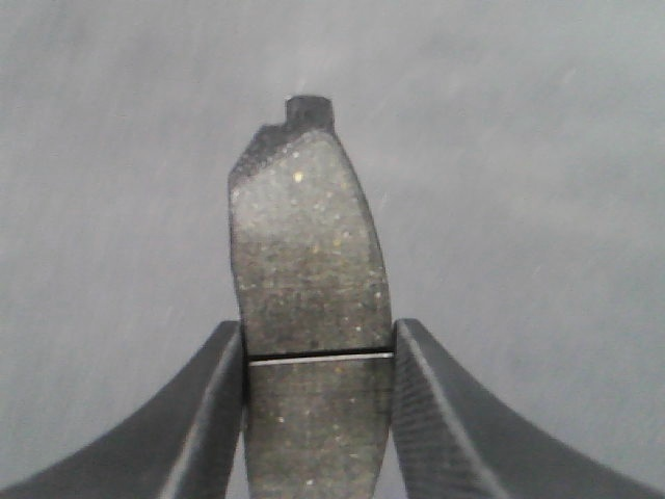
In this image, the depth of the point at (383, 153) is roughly 478 millimeters.
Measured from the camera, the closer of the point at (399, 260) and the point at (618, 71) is the point at (399, 260).
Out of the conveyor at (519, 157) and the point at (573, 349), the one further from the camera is the conveyor at (519, 157).
